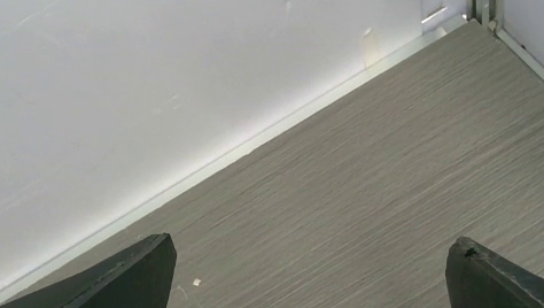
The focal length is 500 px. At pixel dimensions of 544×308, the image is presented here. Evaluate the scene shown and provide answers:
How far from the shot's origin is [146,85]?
47.6 cm

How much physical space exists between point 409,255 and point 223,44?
25.8 centimetres

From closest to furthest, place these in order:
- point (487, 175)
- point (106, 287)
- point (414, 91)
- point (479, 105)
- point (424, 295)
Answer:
point (106, 287) → point (424, 295) → point (487, 175) → point (479, 105) → point (414, 91)

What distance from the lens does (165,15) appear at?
432 mm

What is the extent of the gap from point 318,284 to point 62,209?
0.956 feet

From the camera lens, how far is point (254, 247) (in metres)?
0.494

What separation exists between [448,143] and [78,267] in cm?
42.0

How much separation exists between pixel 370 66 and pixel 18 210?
402mm

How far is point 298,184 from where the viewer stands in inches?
20.12

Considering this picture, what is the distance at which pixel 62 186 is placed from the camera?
0.527 m

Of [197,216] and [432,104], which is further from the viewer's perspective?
[197,216]

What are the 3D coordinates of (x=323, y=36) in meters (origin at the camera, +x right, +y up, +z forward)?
(0.053, 0.119, 0.510)

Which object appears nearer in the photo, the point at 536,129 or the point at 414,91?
the point at 536,129

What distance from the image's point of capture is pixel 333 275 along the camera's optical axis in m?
0.449

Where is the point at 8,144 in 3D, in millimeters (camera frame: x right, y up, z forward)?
(-235, 8, 467)

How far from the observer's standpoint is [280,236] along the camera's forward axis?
489 millimetres

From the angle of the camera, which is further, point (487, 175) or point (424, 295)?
point (487, 175)

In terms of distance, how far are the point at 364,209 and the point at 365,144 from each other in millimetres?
73

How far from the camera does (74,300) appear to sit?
0.095 meters

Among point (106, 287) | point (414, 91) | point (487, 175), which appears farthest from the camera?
point (414, 91)

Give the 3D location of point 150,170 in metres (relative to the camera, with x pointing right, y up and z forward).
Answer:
(-0.131, -0.019, 0.557)

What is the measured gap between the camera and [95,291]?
0.101 m

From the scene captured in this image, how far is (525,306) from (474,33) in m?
0.492
